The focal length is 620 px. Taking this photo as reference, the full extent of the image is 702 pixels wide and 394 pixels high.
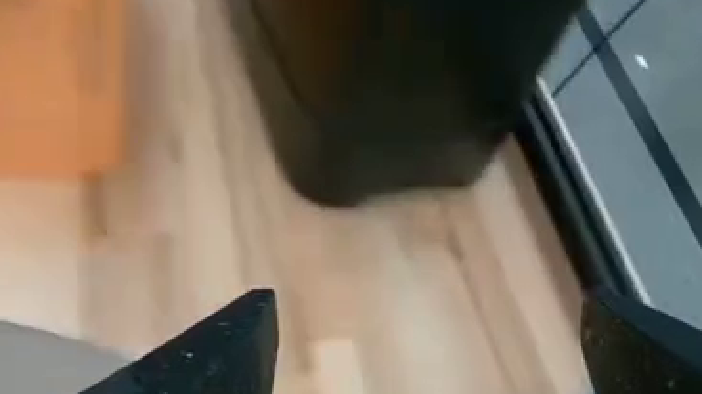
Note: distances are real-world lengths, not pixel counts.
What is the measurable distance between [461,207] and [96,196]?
0.192m

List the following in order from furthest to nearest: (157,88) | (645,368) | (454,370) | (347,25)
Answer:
(157,88) > (454,370) > (347,25) > (645,368)

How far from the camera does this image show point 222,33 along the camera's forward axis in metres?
0.381

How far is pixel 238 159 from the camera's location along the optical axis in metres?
0.338

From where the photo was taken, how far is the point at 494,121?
307 millimetres

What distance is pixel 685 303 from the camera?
4.373 ft

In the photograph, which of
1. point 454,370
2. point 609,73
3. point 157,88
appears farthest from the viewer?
point 609,73

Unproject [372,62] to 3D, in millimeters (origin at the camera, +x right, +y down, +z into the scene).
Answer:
(9, -54, 251)

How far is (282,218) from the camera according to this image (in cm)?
32.4

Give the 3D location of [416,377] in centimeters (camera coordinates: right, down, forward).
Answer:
(3.1, 8.6, 29.5)

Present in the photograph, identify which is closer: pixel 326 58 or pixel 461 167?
pixel 326 58

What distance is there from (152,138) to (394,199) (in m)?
0.134

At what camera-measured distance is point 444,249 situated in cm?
33.5

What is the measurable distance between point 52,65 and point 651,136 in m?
1.567

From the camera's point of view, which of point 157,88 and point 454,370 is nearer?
point 454,370

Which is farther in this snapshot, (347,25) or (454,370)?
(454,370)

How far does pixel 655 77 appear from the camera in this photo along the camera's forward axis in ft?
5.595

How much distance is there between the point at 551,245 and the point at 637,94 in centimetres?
150.0

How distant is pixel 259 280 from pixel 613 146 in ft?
4.662

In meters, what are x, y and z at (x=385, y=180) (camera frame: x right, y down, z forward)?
(0.018, -0.008, 0.324)

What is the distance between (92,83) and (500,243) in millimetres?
239

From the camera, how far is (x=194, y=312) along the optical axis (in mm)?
289

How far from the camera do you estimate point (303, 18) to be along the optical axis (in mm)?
276
